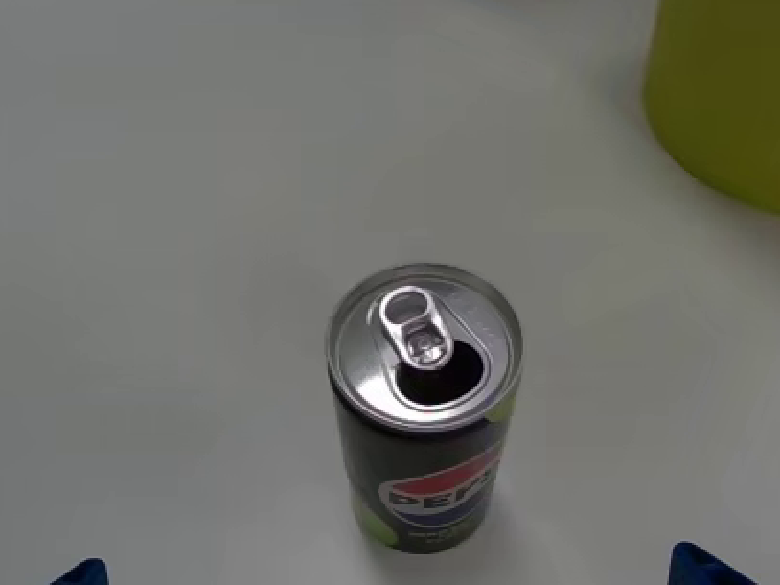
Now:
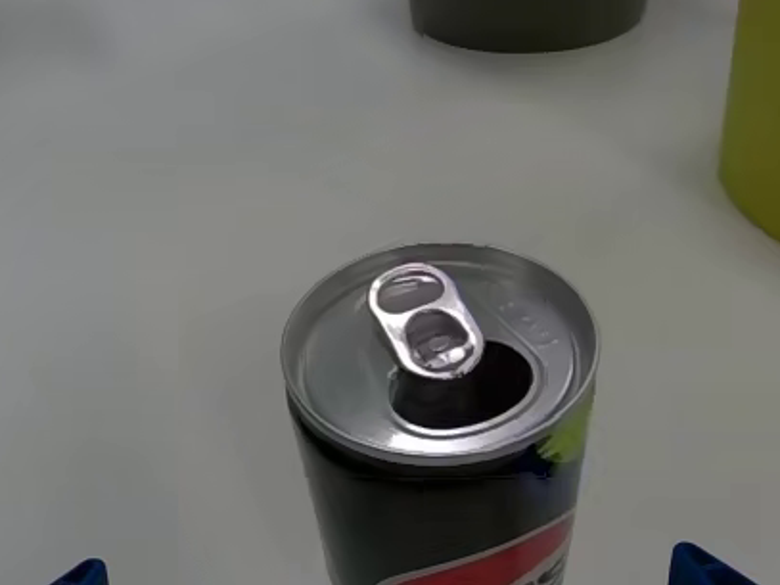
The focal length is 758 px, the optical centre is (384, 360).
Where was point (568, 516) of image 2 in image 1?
[503, 439]
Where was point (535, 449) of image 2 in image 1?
[485, 418]
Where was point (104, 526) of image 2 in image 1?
[161, 423]
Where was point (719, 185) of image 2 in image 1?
[640, 105]
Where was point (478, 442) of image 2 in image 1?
[449, 414]
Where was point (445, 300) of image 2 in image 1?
[429, 312]
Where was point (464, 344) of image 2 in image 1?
[441, 344]
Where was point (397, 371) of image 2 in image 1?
[399, 362]
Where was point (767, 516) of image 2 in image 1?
[643, 404]
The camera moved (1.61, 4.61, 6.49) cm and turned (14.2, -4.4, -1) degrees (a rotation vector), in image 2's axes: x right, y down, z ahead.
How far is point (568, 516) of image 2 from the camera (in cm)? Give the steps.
Same point in image 1: (503, 439)
Lens distortion: small
Without the rotation = (503, 439) rotated by (-14.2, 4.4, 1) degrees = (570, 644)
Disparity in y = 644 - 516 = 128 px
Pixels from centre = 644 - 360 = 284 px
Depth = (focal length * move down - pixels from centre * move ahead) / disparity = (758 * 4.61 - 284 * 6.49) / 128 = (3494.38 - 1843.16) / 128 = 1651.22 / 128 = 12.9 cm
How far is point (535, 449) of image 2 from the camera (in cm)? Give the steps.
Same point in image 1: (485, 418)
Lens distortion: small
Without the rotation = (485, 418) rotated by (-14.2, 4.4, 1) degrees = (549, 620)
Disparity in y = 620 - 449 = 171 px
Pixels from centre = 620 - 360 = 260 px
Depth = (focal length * move down - pixels from centre * move ahead) / disparity = (758 * 4.61 - 260 * 6.49) / 171 = (3494.38 - 1687.4) / 171 = 1806.98 / 171 = 10.6 cm
